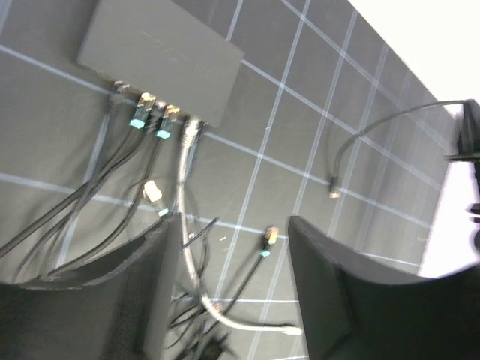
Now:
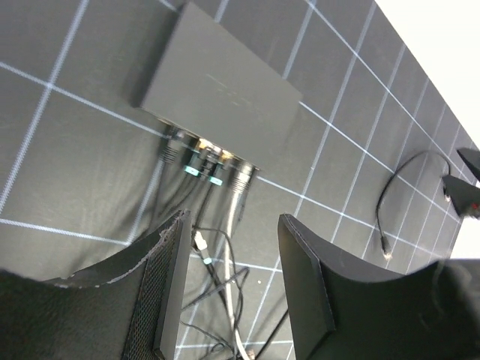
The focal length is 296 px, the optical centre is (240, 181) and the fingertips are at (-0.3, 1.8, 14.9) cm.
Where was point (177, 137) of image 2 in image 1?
[118, 91]
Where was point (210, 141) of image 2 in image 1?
[153, 96]
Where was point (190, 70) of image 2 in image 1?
[124, 28]
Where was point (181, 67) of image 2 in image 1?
[114, 24]
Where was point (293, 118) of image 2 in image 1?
[236, 75]
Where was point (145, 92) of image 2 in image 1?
[81, 47]
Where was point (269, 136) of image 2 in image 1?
[213, 92]
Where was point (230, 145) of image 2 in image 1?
[173, 100]
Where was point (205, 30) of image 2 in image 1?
out of view
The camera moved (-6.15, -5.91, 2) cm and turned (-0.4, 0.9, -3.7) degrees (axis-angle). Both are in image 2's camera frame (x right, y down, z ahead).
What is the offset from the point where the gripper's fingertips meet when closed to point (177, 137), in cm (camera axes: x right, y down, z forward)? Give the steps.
In image 1: (118, 91)
Lens distortion: small
With the camera's turn undone = (118, 91) rotated by (0.4, -0.9, 3.7) degrees = (118, 80)
Shift in x = 118 − 177 = -59 px
Pixels from centre = 118 − 240 = -122 px
Depth = (focal length × move right − pixels from centre × move ahead) ÷ shift = (296 × (-6.15) − (-122) × 2) ÷ (-59) = (-1820.4 − (-244)) ÷ (-59) = -1576.4 ÷ (-59) = 26.7 cm
Right of the camera = (x − centre x) × depth ÷ focal length = (177 − 240) × 26.7 ÷ 296 = -5.7 cm
Down from the camera = (y − centre y) × depth ÷ focal length = (137 − 181) × 26.7 ÷ 296 = -4.0 cm
From the fingertips = (right, down, depth) − fingertips = (-5.7, -4.0, 26.7) − (-0.3, 1.8, 14.9) = (-5.4, -5.8, 11.8) cm
Would the fingertips close on that exact spot? no
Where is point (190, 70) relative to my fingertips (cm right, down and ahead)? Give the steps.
In image 1: (124, 28)
Lens distortion: small
With the camera's turn undone = (124, 28) rotated by (0.4, -0.9, 3.7) degrees = (128, 17)
Shift in x = 128 − 190 = -62 px
Pixels from centre = 128 − 240 = -112 px
Depth = (focal length × move right − pixels from centre × move ahead) ÷ shift = (296 × (-6.15) − (-112) × 2) ÷ (-62) = (-1820.4 − (-224)) ÷ (-62) = -1596.4 ÷ (-62) = 25.7 cm
Right of the camera = (x − centre x) × depth ÷ focal length = (190 − 240) × 25.7 ÷ 296 = -4.3 cm
Down from the camera = (y − centre y) × depth ÷ focal length = (70 − 181) × 25.7 ÷ 296 = -9.6 cm
From the fingertips = (right, down, depth) − fingertips = (-4.3, -9.6, 25.7) − (-0.3, 1.8, 14.9) = (-4.0, -11.4, 10.8) cm
Would the fingertips close on that exact spot? no
